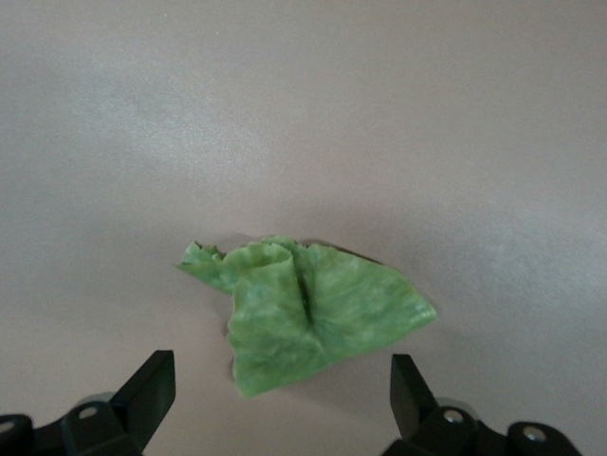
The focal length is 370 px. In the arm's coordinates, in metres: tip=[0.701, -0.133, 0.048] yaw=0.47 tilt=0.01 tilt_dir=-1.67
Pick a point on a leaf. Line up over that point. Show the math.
Leaf: pixel (313, 313)
Spot straight below the gripper: (288, 336)
Offset right in the picture ≈ 0.014 m
Offset up in the picture ≈ 0.011 m
Picture right, in the arm's axes = (cos(yaw), sin(yaw)) = (cos(0.47), sin(0.47)) = (0.892, 0.453)
Picture up, in the arm's axes = (-sin(yaw), cos(yaw)) = (-0.453, 0.892)
Move = offset right · picture right + offset up · picture up = 0.014 · (0.892, 0.453) + 0.011 · (-0.453, 0.892) = (0.008, 0.016) m
Target = tip + move = (0.701, -0.133) + (0.008, 0.016) = (0.709, -0.117) m
Length of the move = √(0.008² + 0.016²) = 0.018 m
Already lined up (within 0.02 m)? 0.018 < 0.02, so yes
